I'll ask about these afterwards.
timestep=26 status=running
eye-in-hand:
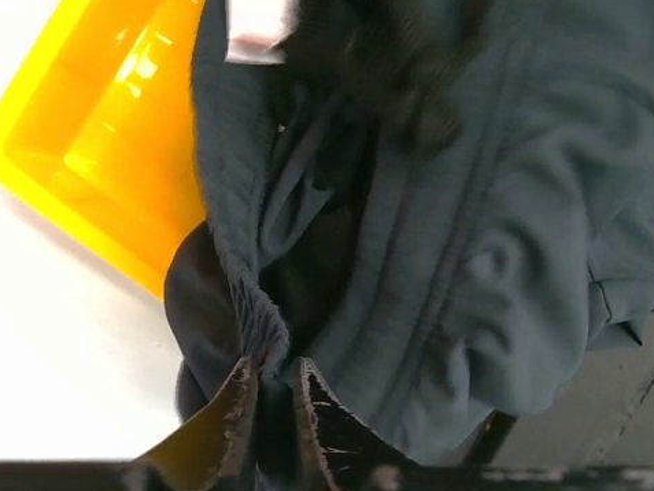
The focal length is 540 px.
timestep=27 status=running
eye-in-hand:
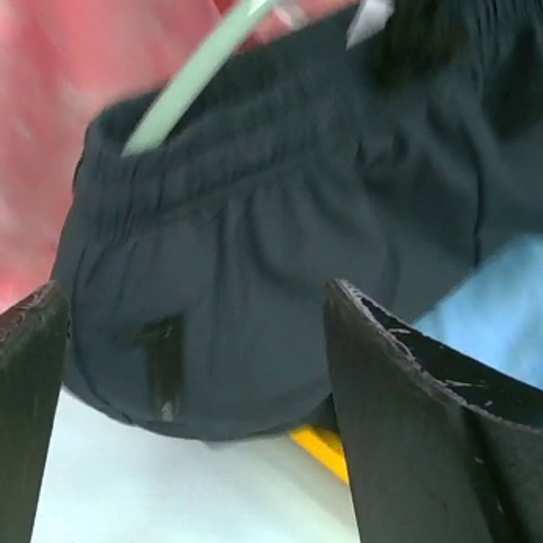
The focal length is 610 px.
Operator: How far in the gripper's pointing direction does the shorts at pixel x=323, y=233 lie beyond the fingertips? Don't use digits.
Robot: Seventy-nine millimetres.
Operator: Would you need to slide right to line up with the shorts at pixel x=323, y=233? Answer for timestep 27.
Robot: Yes.
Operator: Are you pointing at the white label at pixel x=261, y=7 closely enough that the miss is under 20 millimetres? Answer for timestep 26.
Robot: No.
